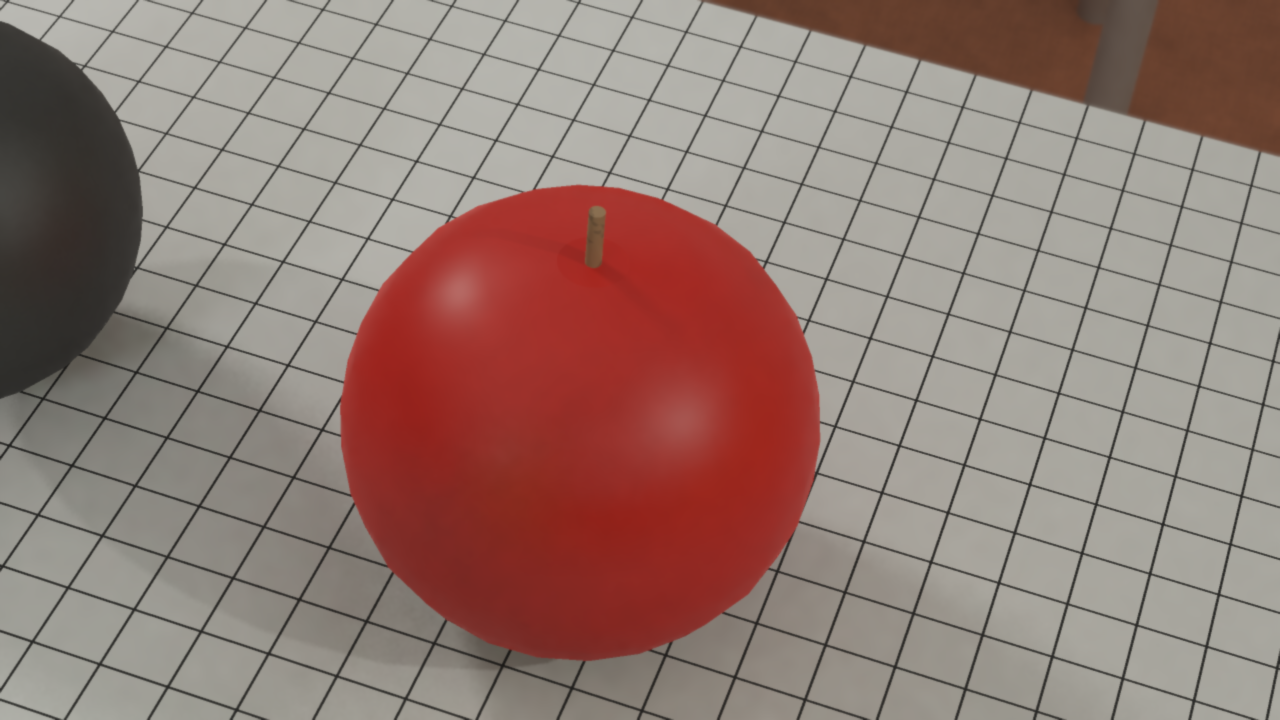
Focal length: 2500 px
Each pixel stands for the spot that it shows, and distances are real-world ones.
How far is point (627, 220) to point (6, 165)? Answer: 99 millimeters.
Depth to point (791, 421), please. Answer: 378 millimeters.
How far is point (845, 43) from where the picture was taken? Answer: 524 millimeters.
distance from point (362, 486) to point (845, 43)? Answer: 187 millimeters.
Say the depth of point (6, 165). Answer: 395 millimeters.
How far back from the lens is point (100, 563)? Answer: 415 millimeters.
